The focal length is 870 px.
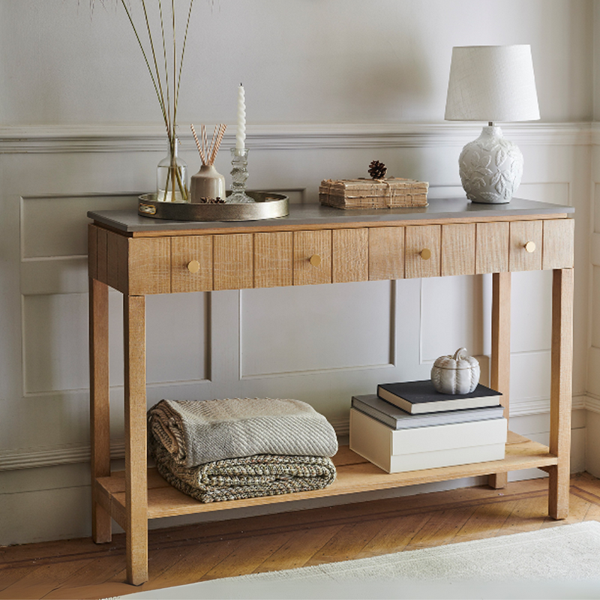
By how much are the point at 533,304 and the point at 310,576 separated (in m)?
1.22

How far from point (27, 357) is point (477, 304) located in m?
1.38

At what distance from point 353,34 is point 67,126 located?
86cm

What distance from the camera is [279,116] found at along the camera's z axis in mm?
2459

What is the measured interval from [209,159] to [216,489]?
0.82 m

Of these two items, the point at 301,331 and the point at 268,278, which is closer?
the point at 268,278

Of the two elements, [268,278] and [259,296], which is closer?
[268,278]

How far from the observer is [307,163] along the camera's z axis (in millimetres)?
2504

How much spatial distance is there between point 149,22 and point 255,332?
0.90 metres

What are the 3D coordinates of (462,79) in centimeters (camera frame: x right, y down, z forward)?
(45, -61, 240)

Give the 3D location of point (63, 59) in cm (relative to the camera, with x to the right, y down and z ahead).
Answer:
(-61, -62, 223)

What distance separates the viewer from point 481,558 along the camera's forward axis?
226cm

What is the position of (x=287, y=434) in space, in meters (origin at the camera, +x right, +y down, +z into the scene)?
(-0.03, 0.34, 2.19)

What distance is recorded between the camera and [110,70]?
7.47ft

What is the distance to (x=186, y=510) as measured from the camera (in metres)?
2.09

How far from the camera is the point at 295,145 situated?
2.47 metres

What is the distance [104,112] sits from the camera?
2287 millimetres

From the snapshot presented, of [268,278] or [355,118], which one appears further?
[355,118]

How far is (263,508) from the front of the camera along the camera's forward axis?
2.56 m

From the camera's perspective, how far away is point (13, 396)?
2295 millimetres

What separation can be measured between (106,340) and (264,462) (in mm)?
520
